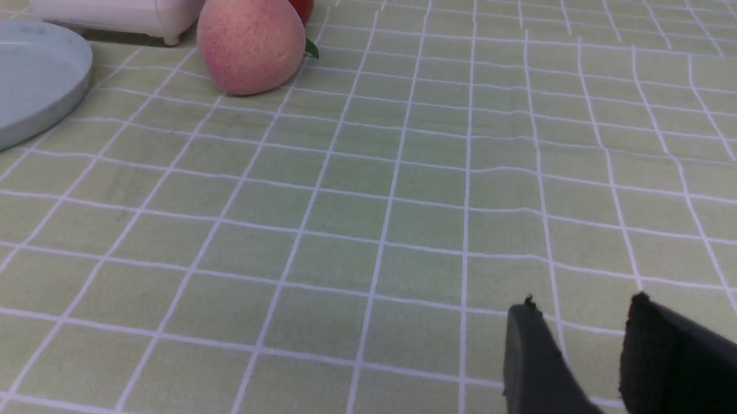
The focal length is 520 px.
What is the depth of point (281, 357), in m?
0.245
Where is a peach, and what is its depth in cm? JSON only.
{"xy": [251, 38], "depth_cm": 37.2}
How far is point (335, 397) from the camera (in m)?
0.232
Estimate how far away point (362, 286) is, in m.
0.277
